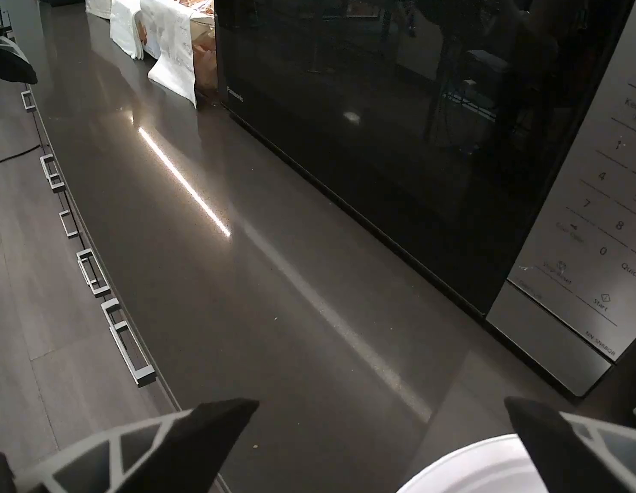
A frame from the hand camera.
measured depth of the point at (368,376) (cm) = 26
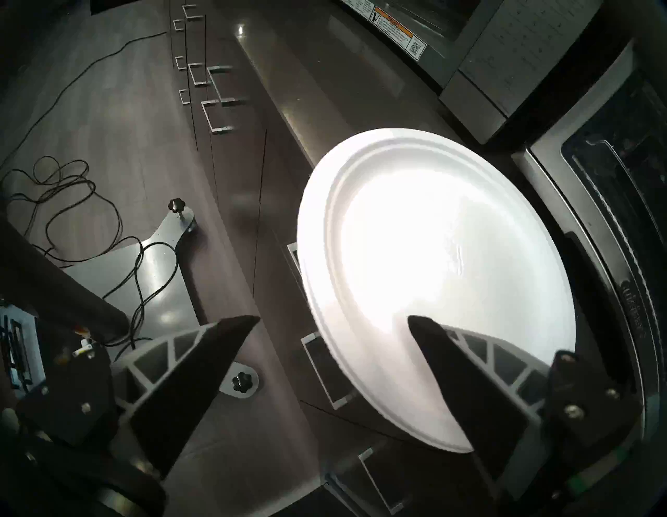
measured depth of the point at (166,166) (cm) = 110
